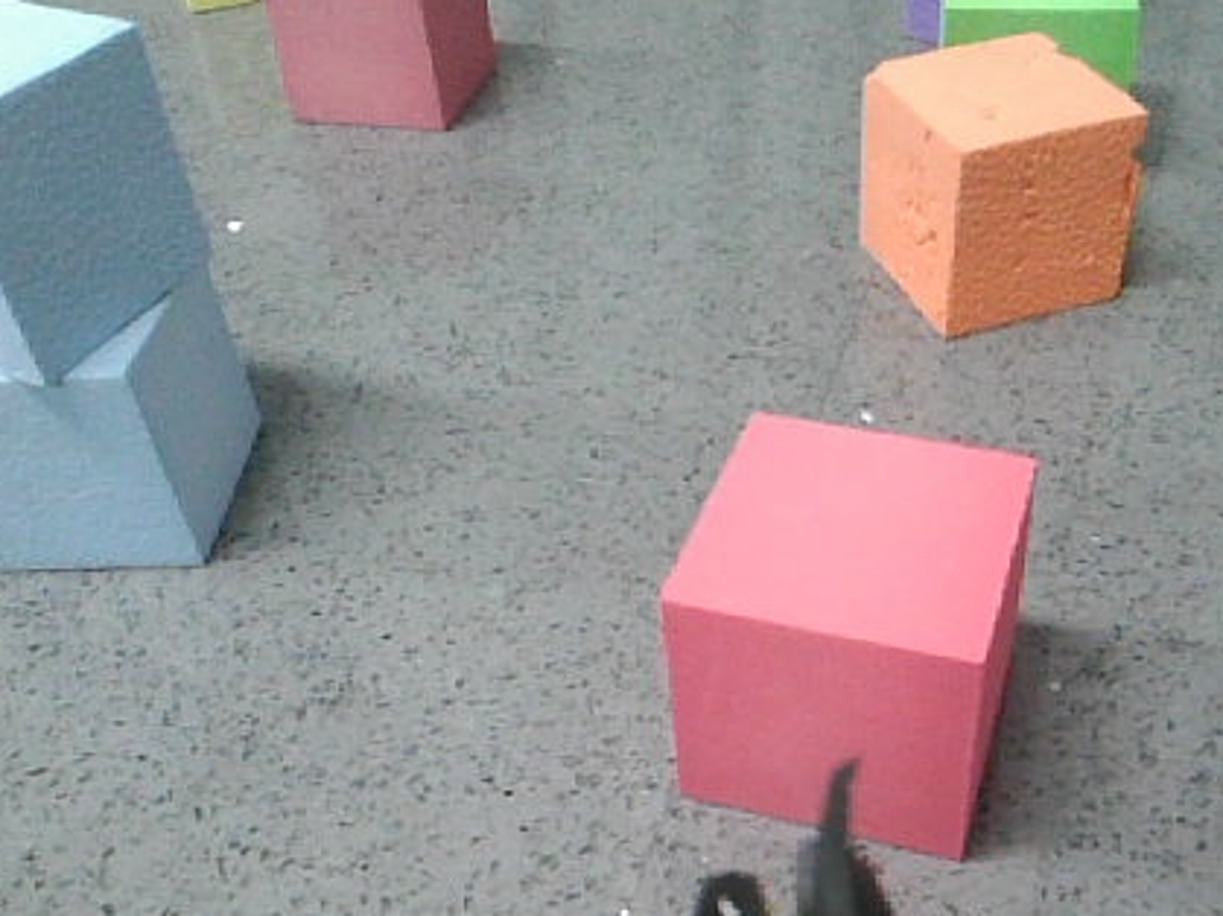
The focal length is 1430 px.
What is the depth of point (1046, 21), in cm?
46.1
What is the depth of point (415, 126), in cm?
53.5
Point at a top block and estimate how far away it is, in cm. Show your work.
Location: (18, 205)
Endpoints: (23, 4), (23, 377)
Apparent span = 377 - 4 = 373 px
Actual span ≈ 8.3 cm
Depth = focal length * actual span / apparent span = 1430 * 8.3 / 373 = 31.8 cm
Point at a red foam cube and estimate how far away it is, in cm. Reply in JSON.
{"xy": [842, 593], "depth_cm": 26.7}
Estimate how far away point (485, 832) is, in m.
0.303
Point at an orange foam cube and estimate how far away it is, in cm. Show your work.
Location: (1002, 176)
Endpoints: (1004, 39), (1004, 322)
Apparent span = 322 - 39 = 283 px
Actual span ≈ 8.5 cm
Depth = focal length * actual span / apparent span = 1430 * 8.5 / 283 = 43.0 cm
